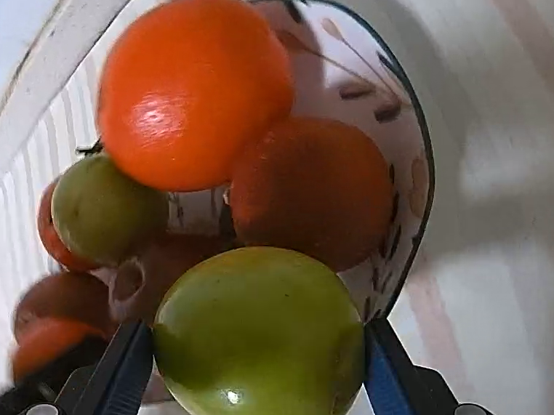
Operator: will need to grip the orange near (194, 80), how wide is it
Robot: That'd be about 81 millimeters.
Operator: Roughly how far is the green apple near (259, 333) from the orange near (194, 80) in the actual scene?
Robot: Close to 91 millimeters.
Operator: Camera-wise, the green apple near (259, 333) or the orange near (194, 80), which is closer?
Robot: The green apple, by the look of it.
